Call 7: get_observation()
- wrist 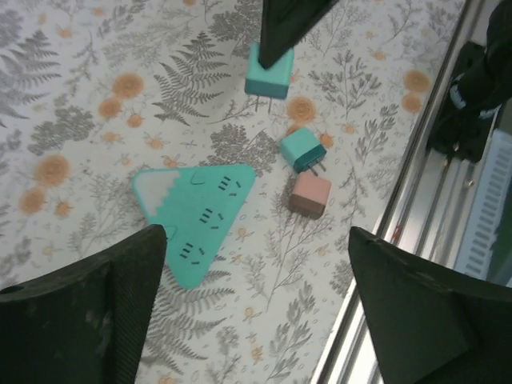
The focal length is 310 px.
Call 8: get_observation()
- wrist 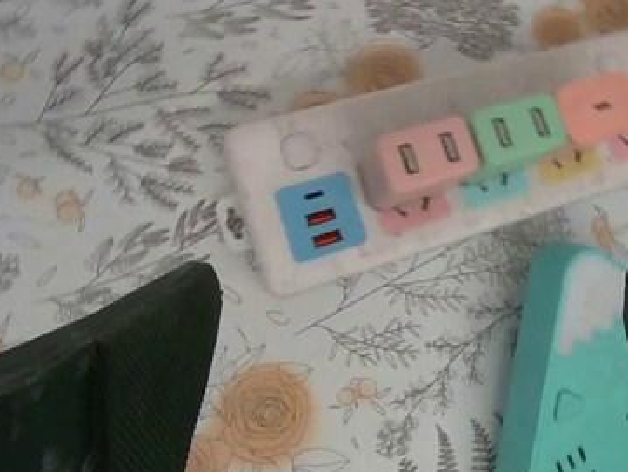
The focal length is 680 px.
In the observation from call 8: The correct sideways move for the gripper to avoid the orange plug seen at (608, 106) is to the left.
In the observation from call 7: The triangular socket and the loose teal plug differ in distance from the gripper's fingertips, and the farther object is the loose teal plug.
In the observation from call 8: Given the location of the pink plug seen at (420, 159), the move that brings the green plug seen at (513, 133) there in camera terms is 3.9 cm left, 1.1 cm down and 1.2 cm back.
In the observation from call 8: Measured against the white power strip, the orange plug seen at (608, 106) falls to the right in the image.
